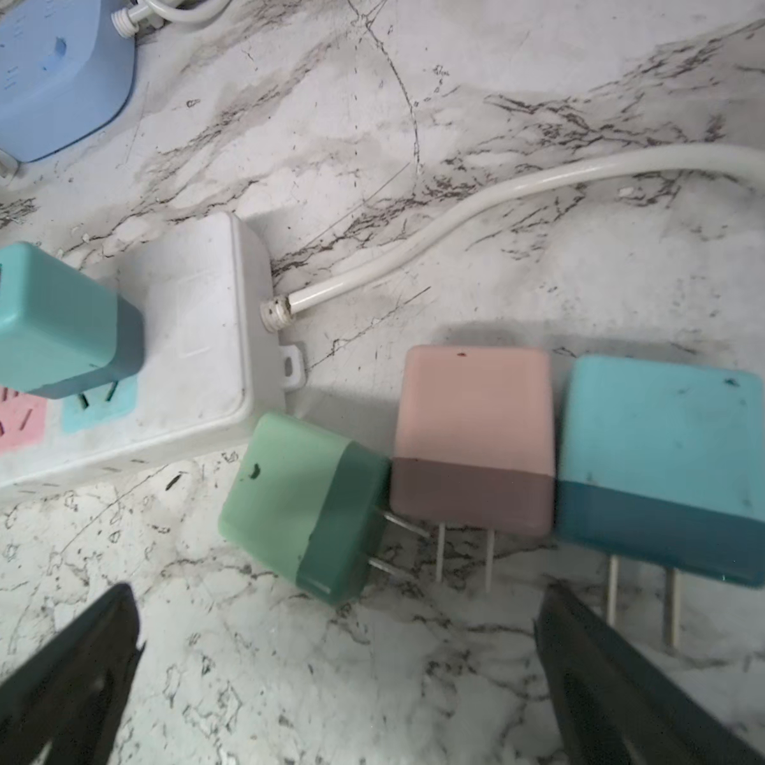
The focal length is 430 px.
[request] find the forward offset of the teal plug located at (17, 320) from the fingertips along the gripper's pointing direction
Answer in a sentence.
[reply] In the pointing direction, the distance still to close between the jaws and the teal plug located at (17, 320) is 4.7 cm.
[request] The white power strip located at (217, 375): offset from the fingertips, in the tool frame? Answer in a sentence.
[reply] Move the gripper 4.4 cm to the left, 2.3 cm up and 6.5 cm forward.
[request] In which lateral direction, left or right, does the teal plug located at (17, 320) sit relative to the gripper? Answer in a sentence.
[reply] Relative to the end effector, the teal plug located at (17, 320) falls on the left.
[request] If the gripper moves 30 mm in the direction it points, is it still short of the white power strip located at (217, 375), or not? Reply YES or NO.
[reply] YES
